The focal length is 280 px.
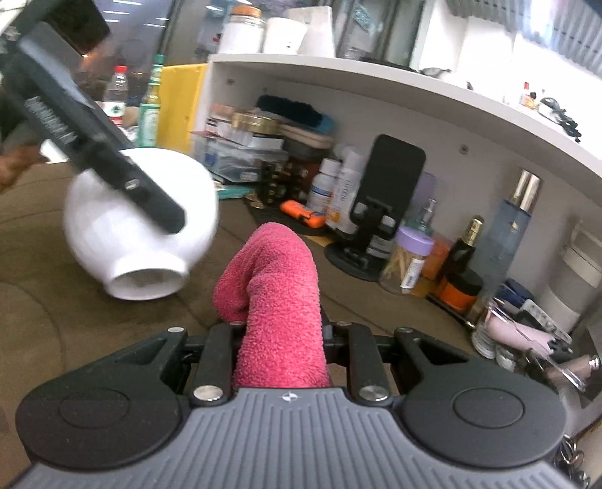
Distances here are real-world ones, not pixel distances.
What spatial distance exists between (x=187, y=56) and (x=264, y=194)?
36.66 inches

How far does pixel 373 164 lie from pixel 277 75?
31.8cm

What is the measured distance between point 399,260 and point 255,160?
265mm

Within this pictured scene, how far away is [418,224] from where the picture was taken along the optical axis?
1.138 ft

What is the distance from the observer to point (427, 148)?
1.290 feet

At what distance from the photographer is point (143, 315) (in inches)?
7.48

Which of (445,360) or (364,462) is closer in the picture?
(364,462)

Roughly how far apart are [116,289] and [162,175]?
9.0 centimetres

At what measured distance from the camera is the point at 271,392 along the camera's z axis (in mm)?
58

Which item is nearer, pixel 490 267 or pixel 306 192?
pixel 490 267

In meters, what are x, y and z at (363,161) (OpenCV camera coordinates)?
(0.110, -0.129, 0.401)

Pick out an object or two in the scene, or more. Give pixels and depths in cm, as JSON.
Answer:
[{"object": "black stand", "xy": [380, 203], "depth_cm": 32.0}, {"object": "purple-lidded jar", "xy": [410, 260], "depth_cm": 29.7}, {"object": "folded pink cloth", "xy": [278, 286], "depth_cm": 10.5}]

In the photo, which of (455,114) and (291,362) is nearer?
(291,362)

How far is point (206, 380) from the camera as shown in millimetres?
61

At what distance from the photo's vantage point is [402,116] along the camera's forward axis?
0.41 metres

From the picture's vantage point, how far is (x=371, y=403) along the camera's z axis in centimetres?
5.4

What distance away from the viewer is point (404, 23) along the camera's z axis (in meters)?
1.75

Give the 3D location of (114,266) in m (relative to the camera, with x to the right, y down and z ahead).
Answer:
(-0.108, 0.011, 0.148)
